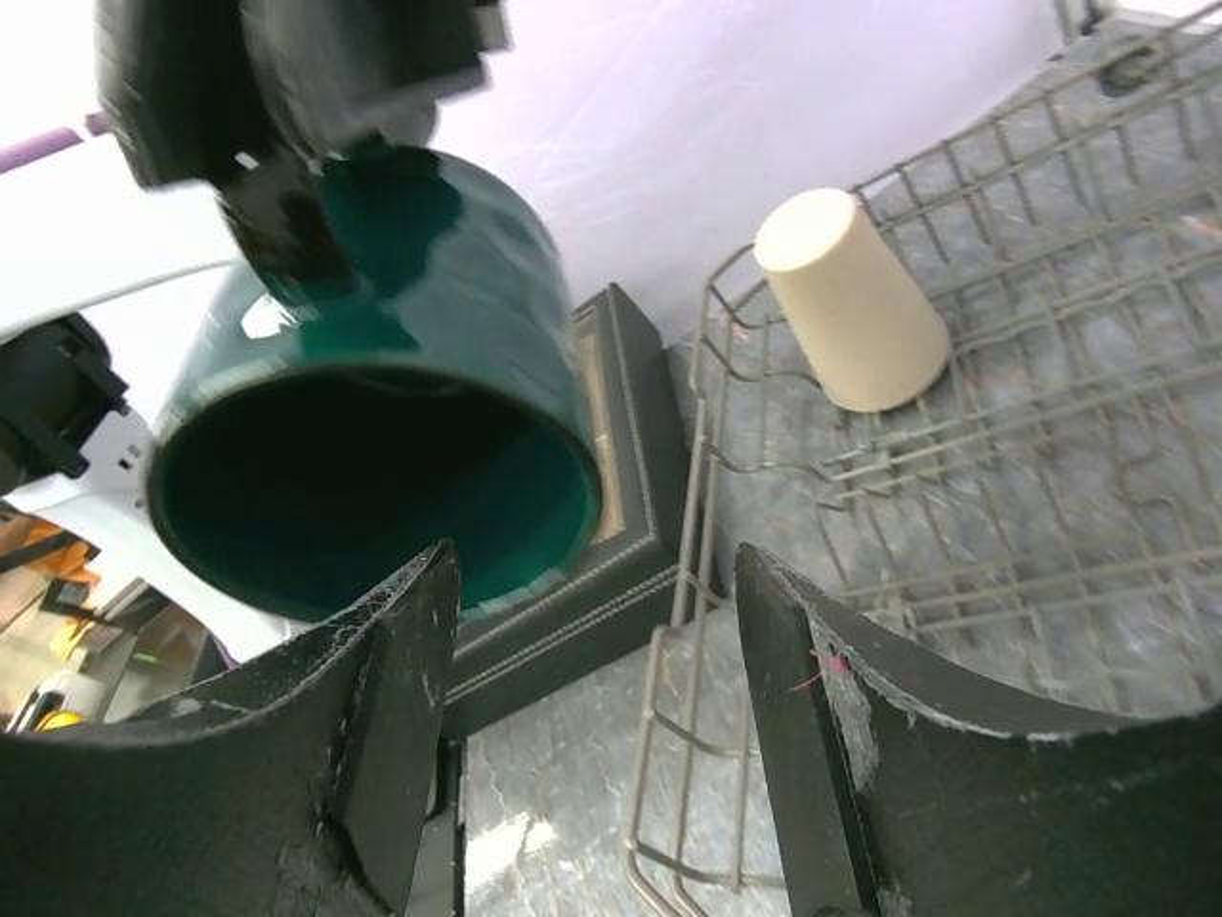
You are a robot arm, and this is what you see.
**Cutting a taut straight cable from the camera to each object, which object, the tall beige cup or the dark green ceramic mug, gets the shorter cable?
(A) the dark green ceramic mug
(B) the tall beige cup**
A

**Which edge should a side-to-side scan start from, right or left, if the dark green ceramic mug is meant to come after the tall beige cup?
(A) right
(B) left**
A

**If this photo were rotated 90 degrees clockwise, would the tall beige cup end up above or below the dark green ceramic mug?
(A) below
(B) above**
A

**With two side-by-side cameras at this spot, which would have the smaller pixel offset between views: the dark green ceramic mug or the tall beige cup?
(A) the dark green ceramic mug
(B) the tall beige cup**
B

